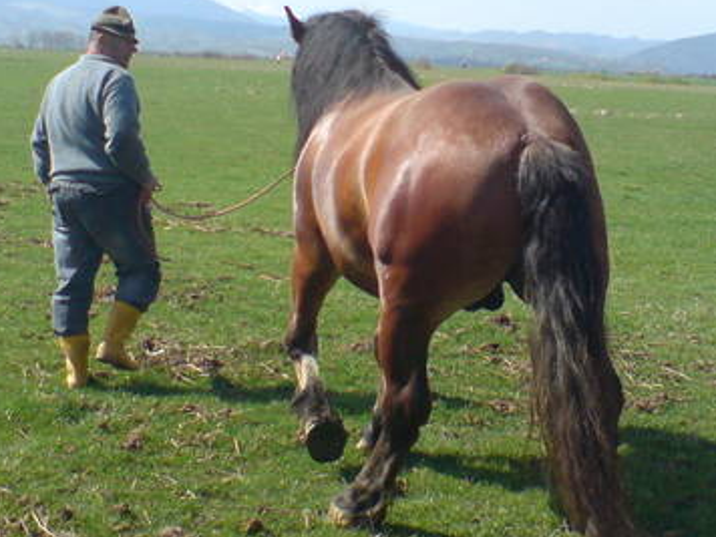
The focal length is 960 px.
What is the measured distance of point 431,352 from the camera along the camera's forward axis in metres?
8.21

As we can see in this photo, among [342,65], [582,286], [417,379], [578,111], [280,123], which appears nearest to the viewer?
[582,286]

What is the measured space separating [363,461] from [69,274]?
2.51m

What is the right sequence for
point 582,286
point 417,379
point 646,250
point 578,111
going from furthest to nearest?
1. point 578,111
2. point 646,250
3. point 417,379
4. point 582,286

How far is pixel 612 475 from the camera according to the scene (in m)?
4.27

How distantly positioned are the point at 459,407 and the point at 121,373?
8.25 ft

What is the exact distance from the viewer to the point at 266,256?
12209mm

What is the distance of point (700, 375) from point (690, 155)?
20010 millimetres

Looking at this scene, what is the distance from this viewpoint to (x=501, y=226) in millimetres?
4468

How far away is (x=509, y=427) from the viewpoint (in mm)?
6580

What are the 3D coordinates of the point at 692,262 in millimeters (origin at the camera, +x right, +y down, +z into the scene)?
(4438, -74, 12499)

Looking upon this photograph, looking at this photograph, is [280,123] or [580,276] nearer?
[580,276]

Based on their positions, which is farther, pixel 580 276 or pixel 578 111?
pixel 578 111

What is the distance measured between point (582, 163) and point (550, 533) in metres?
1.96

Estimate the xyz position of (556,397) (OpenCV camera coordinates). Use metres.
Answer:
(0.88, 0.57, 4.29)

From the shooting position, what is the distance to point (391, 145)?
496 centimetres

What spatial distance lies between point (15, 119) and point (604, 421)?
88.3ft

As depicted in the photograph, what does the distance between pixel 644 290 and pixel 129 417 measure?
641cm

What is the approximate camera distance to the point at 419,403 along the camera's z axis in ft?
16.7

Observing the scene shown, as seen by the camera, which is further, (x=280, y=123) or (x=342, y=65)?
(x=280, y=123)

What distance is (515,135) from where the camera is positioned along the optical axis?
177 inches

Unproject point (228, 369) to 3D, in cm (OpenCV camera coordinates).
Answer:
(-98, 76, 760)

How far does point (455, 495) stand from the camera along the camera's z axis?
18.1ft
